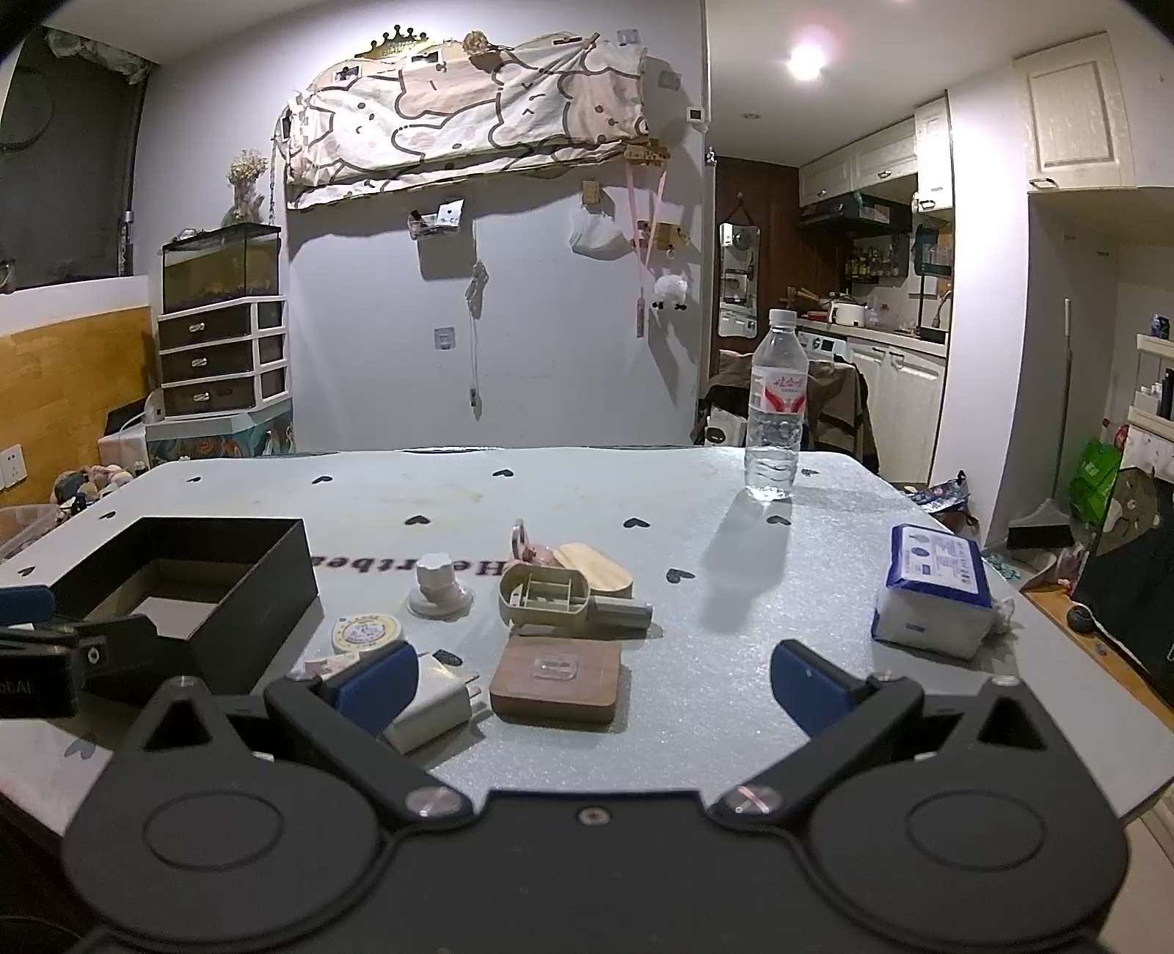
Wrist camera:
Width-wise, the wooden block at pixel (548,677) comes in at 2.9 in.
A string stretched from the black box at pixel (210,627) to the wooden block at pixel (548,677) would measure 8.2 in.
